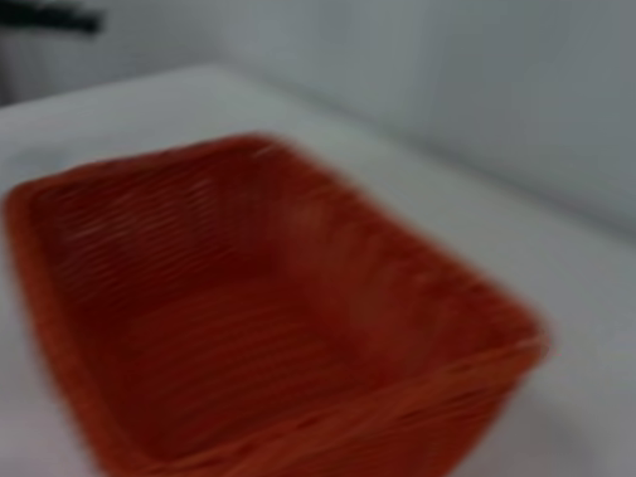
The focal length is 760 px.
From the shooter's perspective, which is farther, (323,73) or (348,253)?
(323,73)

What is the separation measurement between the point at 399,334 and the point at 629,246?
0.232 m

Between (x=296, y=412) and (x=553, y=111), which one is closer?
(x=296, y=412)

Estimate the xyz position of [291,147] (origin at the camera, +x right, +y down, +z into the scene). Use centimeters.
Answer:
(-1.8, -6.3, 52.4)

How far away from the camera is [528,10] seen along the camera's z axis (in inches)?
23.37

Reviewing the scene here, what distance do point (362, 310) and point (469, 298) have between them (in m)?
0.092

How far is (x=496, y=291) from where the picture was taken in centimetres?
38.4

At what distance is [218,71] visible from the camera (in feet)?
3.160

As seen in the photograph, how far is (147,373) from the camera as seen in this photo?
45.8 cm

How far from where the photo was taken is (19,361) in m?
0.484

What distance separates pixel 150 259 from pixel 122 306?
0.117ft

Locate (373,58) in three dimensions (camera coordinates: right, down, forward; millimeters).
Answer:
(54, -177, 747)

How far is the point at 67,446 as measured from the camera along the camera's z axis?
41.9 centimetres

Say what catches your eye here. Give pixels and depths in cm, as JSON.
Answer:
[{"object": "pale wall", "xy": [461, 59], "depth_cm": 66.3}, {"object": "dark bar", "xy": [3, 6], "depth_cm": 47.8}, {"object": "basket", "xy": [209, 336], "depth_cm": 48.7}]

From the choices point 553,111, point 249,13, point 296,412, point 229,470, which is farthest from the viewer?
point 249,13

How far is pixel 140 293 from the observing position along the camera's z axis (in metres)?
0.511

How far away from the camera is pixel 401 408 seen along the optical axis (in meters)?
0.318

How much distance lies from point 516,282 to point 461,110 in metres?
0.209
